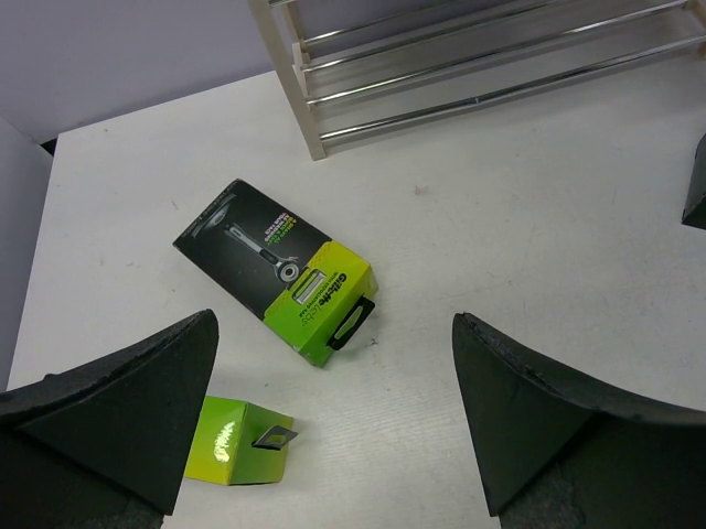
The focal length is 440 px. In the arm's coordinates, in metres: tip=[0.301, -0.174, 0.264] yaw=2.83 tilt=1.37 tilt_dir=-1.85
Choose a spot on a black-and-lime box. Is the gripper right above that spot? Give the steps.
Black-and-lime box: pixel (310, 289)
Spot straight below the gripper: (401, 424)
Error right in the picture ≈ -0.069 m
Error up in the picture ≈ 0.106 m
Picture right, in the arm's axes = (cos(yaw), sin(yaw)) = (cos(2.83), sin(2.83)) = (-0.952, 0.307)
Picture up, in the arm's axes = (-sin(yaw), cos(yaw)) = (-0.307, -0.952)
Move = error right × picture right + error up × picture up = -0.069 × (-0.952, 0.307) + 0.106 × (-0.307, -0.952) = (0.033, -0.122) m
Goal = tip + move = (0.301, -0.174) + (0.033, -0.122) = (0.334, -0.296) m
Distance to move = √(0.033² + (-0.122)²) = 0.126 m
Lined up (within 0.02 m)? 0.126 ≥ 0.02, so no
